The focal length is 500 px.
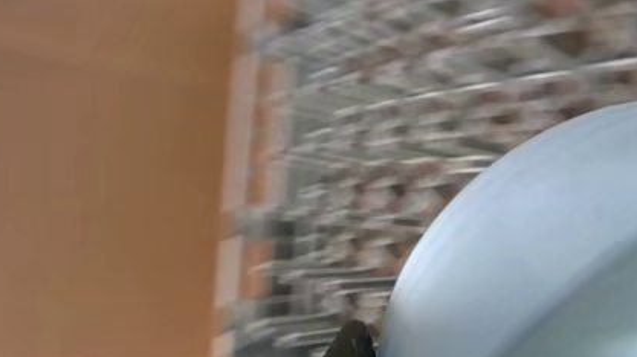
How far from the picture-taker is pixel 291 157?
0.54m

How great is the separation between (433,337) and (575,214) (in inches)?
1.03

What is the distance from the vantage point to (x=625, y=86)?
11.19 inches

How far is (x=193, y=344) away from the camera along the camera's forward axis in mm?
689

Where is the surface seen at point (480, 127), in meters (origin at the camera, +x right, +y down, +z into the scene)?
(0.126, -0.040, 0.372)

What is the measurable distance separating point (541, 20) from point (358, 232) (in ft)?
0.81

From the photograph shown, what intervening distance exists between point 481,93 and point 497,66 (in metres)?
0.02

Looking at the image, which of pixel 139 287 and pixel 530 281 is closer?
pixel 530 281

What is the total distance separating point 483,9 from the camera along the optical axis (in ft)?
1.24

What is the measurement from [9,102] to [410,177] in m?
0.44

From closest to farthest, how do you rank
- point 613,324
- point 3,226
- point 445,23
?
point 613,324 < point 445,23 < point 3,226

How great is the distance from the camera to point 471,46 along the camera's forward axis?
1.263 feet

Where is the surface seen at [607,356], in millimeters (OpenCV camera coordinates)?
(63, 39, 102)

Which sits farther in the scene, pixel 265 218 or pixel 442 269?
pixel 265 218

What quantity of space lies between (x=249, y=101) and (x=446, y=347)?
0.48 meters

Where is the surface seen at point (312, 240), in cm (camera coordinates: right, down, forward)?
(-0.5, 6.6, 53.4)

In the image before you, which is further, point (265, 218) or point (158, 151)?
point (158, 151)

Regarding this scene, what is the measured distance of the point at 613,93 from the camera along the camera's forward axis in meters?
0.29

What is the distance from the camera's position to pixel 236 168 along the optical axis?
1.721ft

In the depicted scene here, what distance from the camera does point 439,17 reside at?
413 millimetres

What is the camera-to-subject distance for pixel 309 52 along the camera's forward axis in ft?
1.79

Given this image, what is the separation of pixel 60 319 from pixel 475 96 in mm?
525

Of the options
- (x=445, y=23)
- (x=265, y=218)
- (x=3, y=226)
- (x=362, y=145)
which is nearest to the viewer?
(x=445, y=23)
